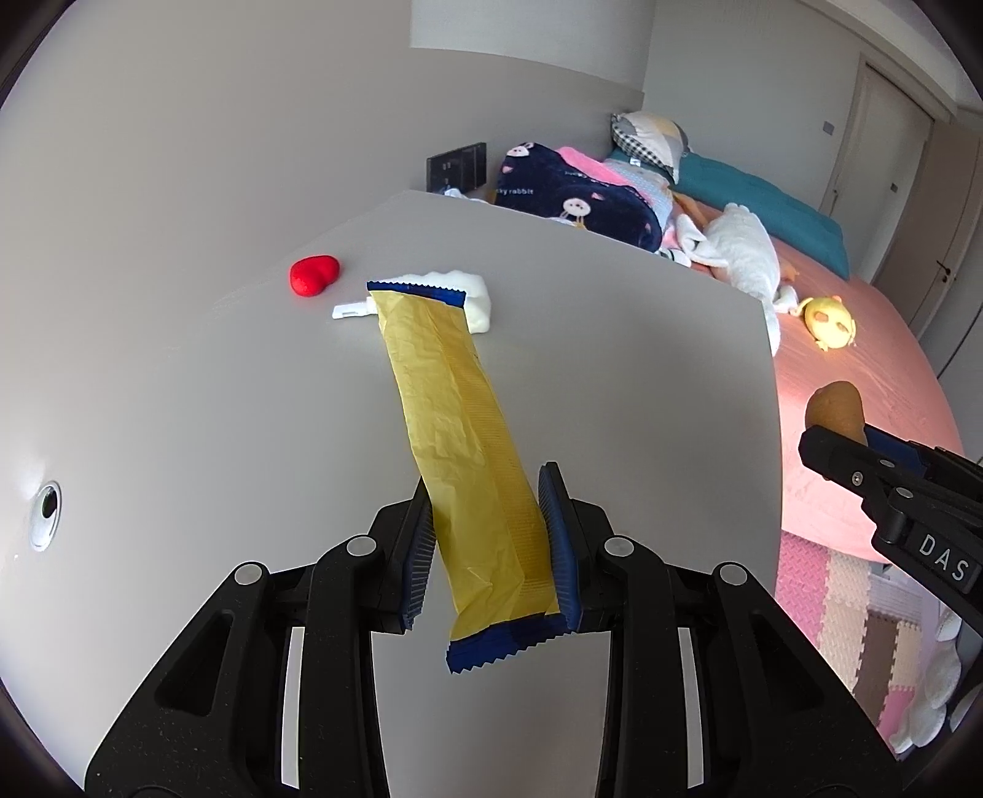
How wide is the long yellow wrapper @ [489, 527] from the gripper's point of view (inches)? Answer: 1.1 inches
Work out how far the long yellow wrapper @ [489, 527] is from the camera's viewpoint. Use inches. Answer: 3.6 inches
